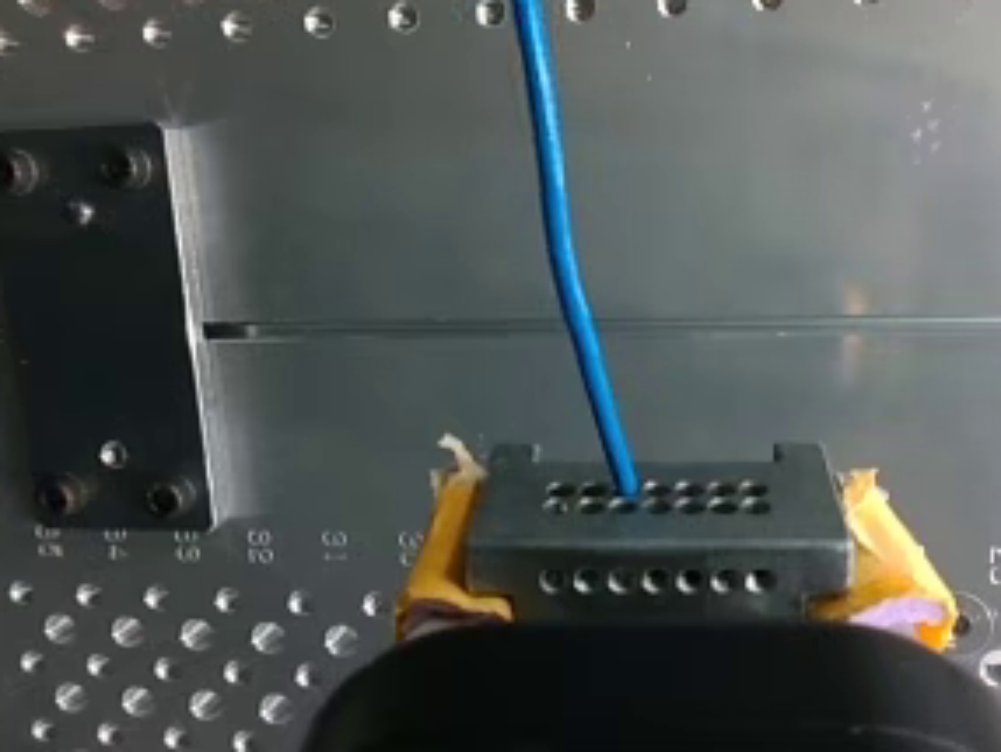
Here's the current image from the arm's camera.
What is the longest measurement of the black plate seen at x=99, y=323 in cm? 9.8
